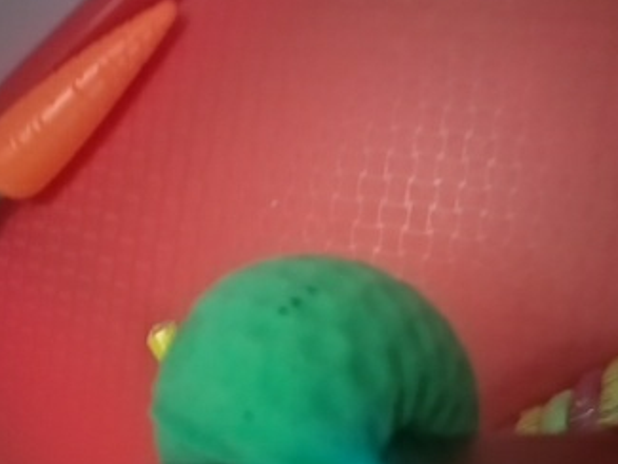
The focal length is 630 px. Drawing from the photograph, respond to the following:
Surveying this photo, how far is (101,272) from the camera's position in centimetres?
25.7

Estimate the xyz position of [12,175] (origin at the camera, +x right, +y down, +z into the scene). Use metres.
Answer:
(-0.118, -0.023, 0.253)

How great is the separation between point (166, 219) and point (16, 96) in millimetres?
83

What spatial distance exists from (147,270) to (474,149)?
0.439ft

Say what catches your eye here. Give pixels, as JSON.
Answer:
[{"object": "ball", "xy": [312, 373]}]

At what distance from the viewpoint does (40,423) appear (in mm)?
261

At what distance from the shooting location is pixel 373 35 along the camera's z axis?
0.773 feet

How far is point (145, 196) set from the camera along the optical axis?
0.833 feet

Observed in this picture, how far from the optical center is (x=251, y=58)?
0.810 feet

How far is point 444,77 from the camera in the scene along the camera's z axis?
228 mm

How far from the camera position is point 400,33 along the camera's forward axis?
0.23 metres

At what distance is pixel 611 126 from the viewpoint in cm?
21.1

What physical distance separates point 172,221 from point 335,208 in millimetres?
66

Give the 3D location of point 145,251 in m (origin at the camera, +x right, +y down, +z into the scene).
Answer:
(-0.065, 0.008, 0.252)

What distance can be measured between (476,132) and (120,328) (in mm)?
157
